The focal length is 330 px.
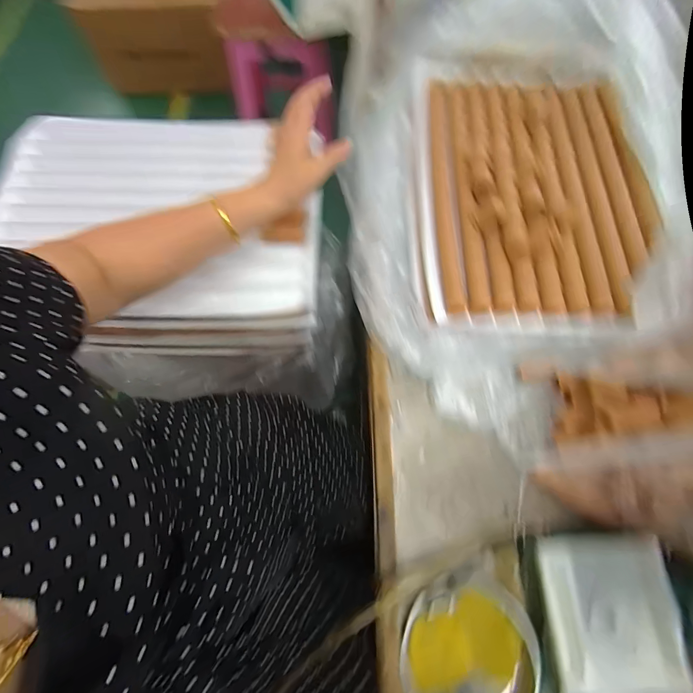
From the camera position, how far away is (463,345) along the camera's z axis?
398 mm

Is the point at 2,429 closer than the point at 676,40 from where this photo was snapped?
Yes

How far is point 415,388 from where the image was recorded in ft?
1.379

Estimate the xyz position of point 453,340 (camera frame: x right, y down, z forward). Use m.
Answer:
(0.127, -0.007, 0.394)

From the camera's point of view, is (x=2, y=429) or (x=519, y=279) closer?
(x=2, y=429)

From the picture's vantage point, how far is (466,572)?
1.136 ft

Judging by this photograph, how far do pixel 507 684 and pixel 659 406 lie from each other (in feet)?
1.064

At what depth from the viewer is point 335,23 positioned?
1.657 ft

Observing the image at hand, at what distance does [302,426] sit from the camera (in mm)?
471

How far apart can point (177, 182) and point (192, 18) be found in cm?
122.5

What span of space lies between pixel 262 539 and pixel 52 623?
217 mm

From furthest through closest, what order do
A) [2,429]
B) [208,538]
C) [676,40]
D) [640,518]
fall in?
1. [676,40]
2. [640,518]
3. [208,538]
4. [2,429]

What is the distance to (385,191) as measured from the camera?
45.7cm

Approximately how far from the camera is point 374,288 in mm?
438

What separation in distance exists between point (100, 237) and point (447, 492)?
0.463 meters

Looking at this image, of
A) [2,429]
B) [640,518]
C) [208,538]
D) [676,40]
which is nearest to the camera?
[2,429]

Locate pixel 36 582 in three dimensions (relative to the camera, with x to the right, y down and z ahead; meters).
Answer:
(-0.153, 0.116, 0.163)

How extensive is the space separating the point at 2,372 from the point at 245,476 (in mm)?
250

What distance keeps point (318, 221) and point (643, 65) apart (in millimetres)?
502

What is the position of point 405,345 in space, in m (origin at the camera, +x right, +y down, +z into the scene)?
(0.070, -0.001, 0.393)

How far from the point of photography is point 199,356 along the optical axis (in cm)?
64.7

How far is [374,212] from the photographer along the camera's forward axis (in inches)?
17.89
